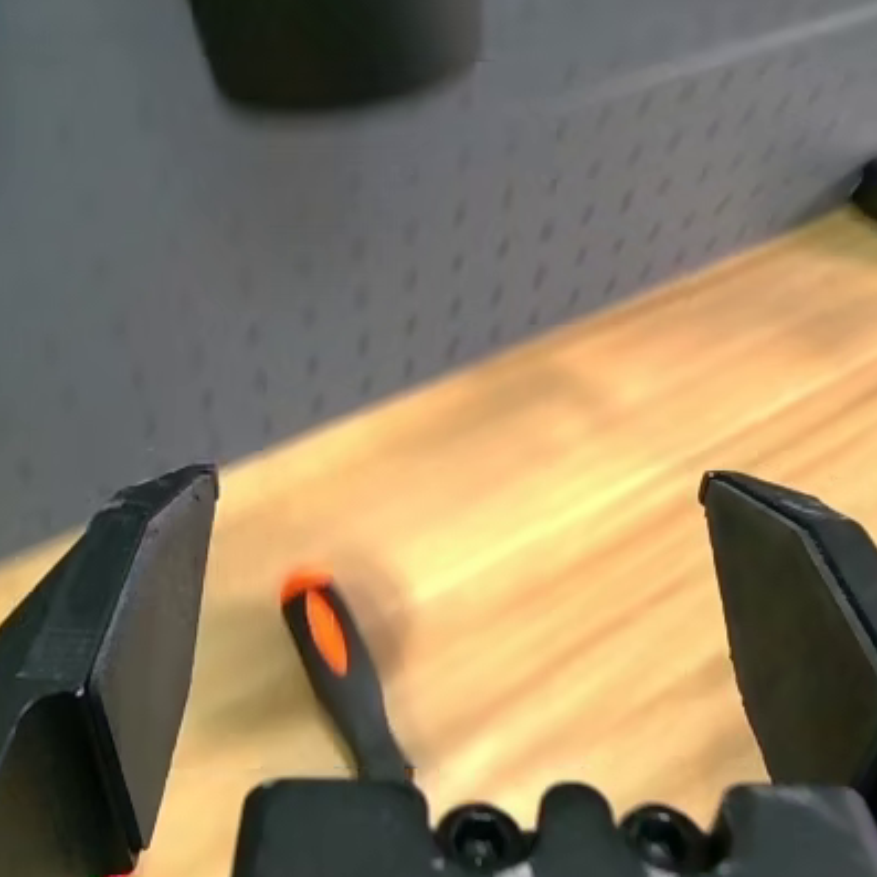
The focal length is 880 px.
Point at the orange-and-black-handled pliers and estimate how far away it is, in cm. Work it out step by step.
Location: (328, 639)
Edges: (313, 691), (375, 666)
Span in pixels = sqrt((375 - 313)^2 + (691 - 666)^2) = 67 px
Physical span: about 2.3 cm
Depth = focal length * physical span / span in pixels = 880 * 2.3 / 67 = 30.2 cm
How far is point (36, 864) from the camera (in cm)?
7.7
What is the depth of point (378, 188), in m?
0.32
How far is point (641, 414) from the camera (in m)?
0.41
